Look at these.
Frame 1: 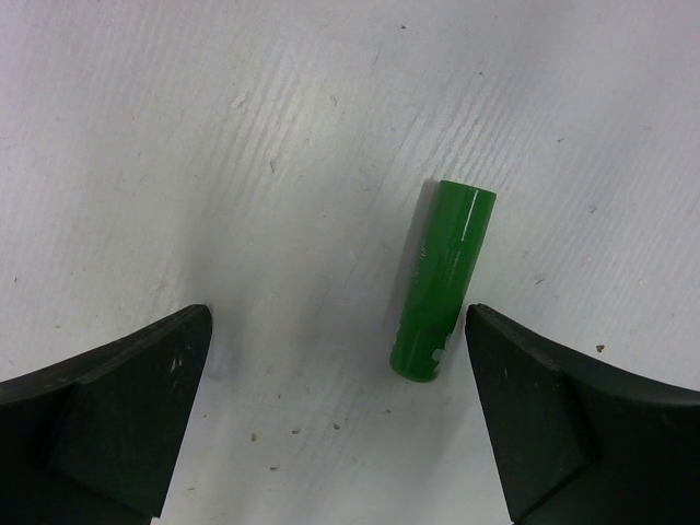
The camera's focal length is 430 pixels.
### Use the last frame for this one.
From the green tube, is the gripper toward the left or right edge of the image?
left

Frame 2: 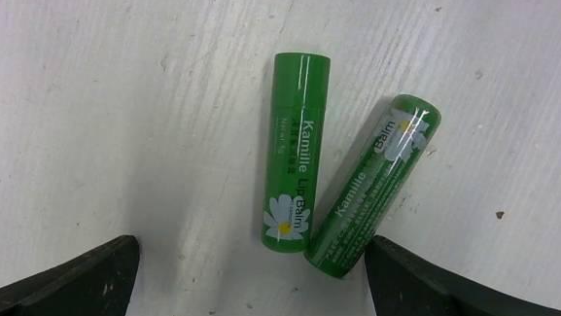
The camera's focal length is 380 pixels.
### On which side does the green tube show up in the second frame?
right

